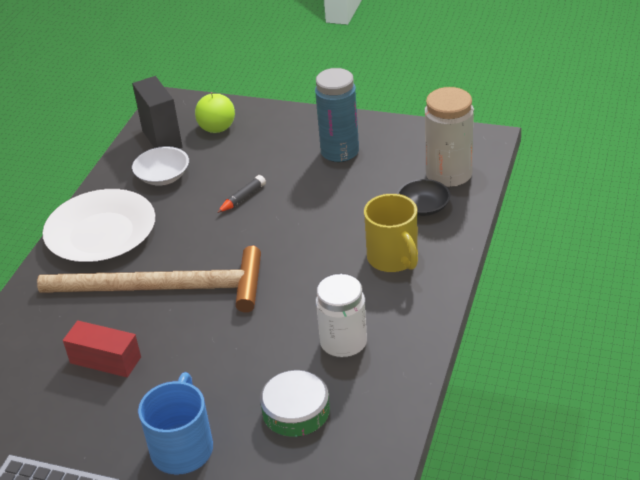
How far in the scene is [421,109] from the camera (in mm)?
3082

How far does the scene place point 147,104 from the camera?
1785mm

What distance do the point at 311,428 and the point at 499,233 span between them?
1.394 m

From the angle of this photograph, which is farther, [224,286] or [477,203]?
[477,203]

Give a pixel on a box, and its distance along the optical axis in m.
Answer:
[157, 113], 1.792 m

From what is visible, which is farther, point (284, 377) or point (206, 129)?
point (206, 129)

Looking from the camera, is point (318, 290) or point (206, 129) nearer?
point (318, 290)

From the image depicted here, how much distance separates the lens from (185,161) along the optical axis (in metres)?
1.788

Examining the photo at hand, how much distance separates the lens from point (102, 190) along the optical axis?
1.745 meters

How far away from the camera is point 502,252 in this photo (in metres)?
2.610

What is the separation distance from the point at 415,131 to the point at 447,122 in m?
0.204

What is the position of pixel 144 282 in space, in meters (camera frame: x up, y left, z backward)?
(-0.060, 0.248, -1.576)

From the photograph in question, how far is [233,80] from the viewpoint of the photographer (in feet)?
10.717

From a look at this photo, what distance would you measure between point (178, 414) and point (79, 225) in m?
0.450

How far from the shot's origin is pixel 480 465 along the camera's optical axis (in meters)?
2.150

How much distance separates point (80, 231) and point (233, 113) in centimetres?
33.8

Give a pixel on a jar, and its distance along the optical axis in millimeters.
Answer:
[341, 315], 1411 millimeters

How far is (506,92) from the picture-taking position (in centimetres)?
311.5

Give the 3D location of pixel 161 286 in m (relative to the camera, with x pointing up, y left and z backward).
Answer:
(-0.066, 0.224, -1.576)
